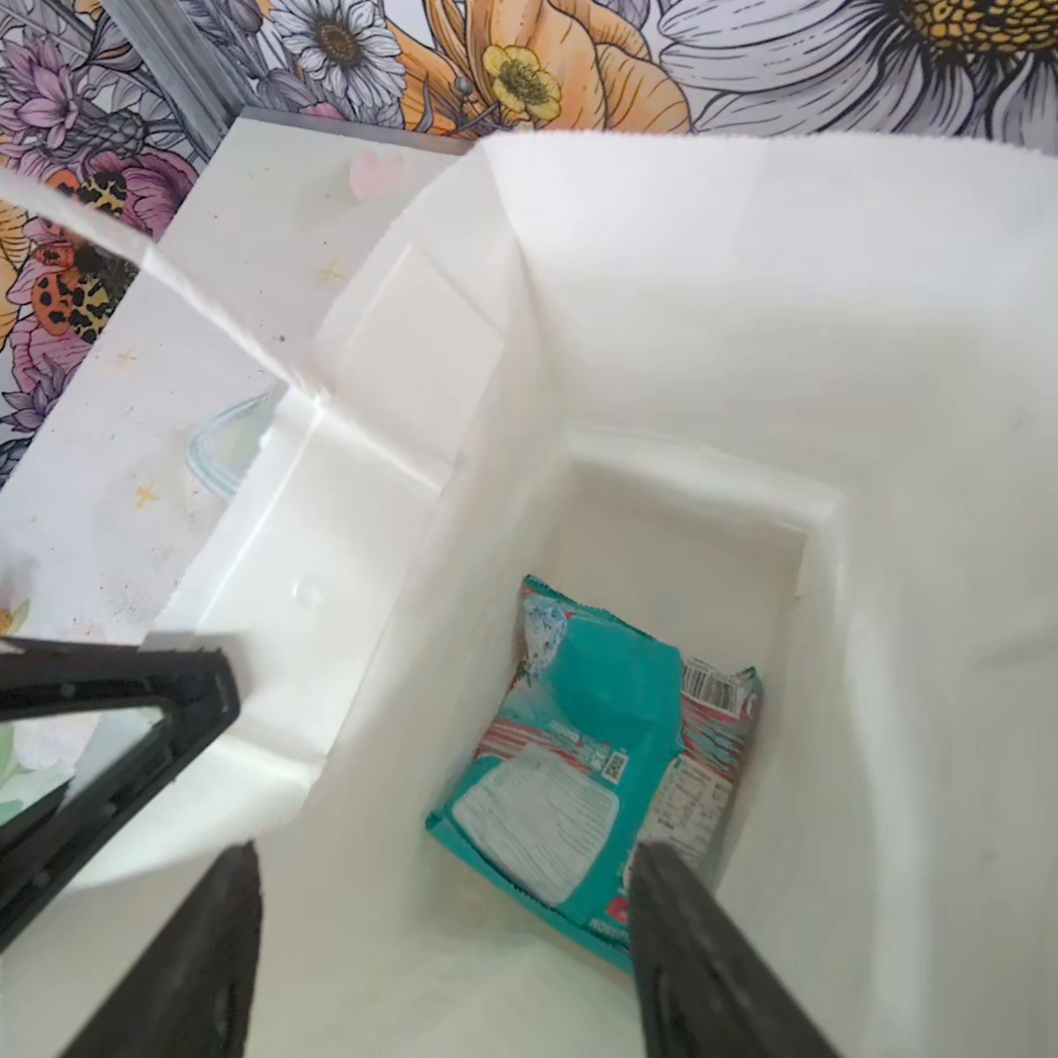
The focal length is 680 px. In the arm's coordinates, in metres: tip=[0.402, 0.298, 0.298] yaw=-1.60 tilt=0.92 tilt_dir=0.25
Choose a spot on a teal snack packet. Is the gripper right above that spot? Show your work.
Teal snack packet: pixel (596, 755)
Where the gripper would land: (624, 830)
Offset right in the picture ~ -0.006 m
Offset up in the picture ~ 0.029 m
Picture right, in the arm's axes = (cos(yaw), sin(yaw)) = (cos(-1.60), sin(-1.60)) = (-0.029, -1.000)
Picture up, in the arm's axes = (-sin(yaw), cos(yaw)) = (1.000, -0.029)
Move = offset right * picture right + offset up * picture up = -0.006 * (-0.029, -1.000) + 0.029 * (1.000, -0.029) = (0.029, 0.005) m
New position = tip + move = (0.402, 0.298) + (0.029, 0.005) = (0.431, 0.303) m
Length of the move = sqrt(0.029**2 + 0.005**2) = 0.029 m
Lined up (within 0.02 m)? 0.029 >= 0.02, so no
